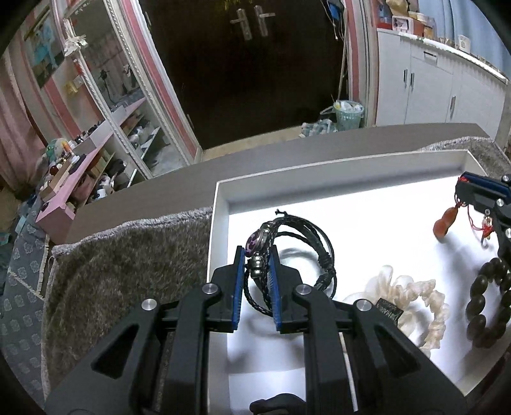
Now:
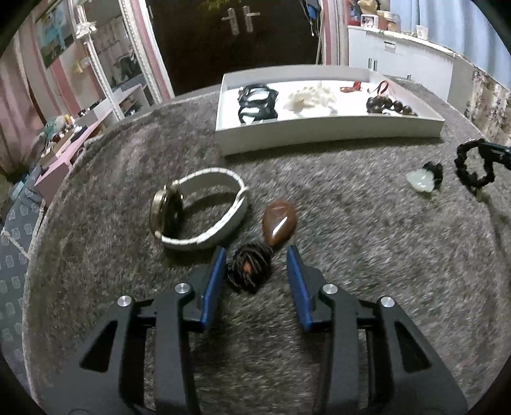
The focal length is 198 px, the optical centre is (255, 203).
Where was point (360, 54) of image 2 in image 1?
[393, 64]
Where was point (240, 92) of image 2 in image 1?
hidden
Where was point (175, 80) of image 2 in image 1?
[182, 95]
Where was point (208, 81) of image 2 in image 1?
[220, 94]
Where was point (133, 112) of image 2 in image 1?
[140, 129]
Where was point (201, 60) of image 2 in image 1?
[210, 70]
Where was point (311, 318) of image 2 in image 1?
on the gripper
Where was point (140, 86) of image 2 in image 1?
[146, 100]
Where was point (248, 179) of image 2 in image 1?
out of view
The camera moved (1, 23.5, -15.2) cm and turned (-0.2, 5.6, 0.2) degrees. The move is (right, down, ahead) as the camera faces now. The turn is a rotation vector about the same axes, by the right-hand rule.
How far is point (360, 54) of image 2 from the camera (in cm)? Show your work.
Same point in image 1: (393, 64)
Lens distortion: too large to triangulate
Depth by eye ≈ 103.3 cm
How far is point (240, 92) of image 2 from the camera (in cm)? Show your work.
Same point in image 1: hidden, so can't triangulate
Depth by eye ≈ 29.2 cm
